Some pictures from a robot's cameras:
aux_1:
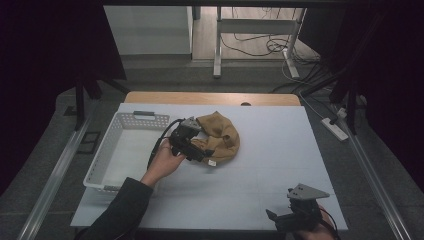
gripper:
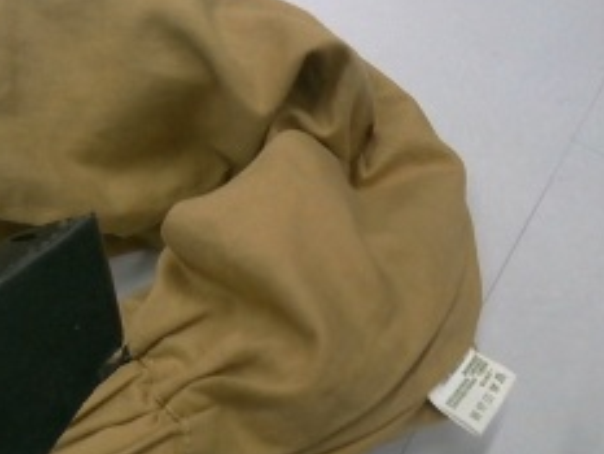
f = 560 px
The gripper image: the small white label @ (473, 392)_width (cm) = 1.6
